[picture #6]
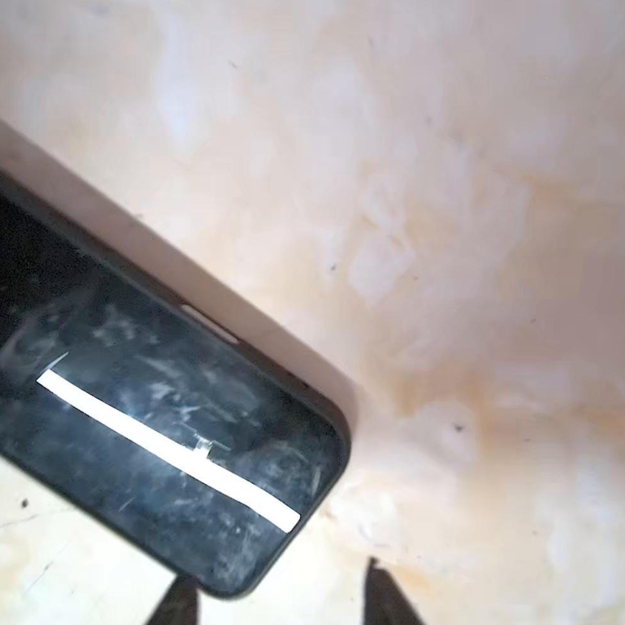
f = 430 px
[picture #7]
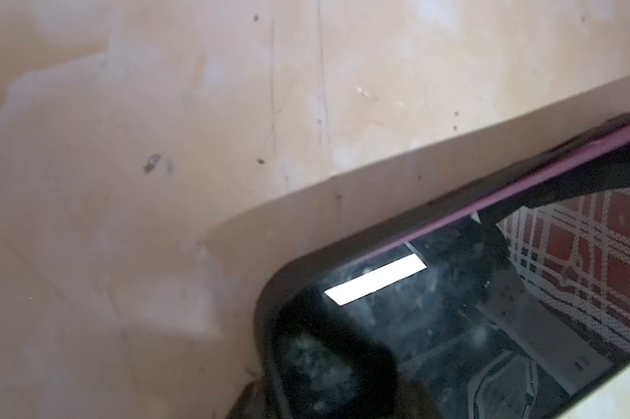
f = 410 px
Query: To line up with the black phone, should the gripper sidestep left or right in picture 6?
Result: left
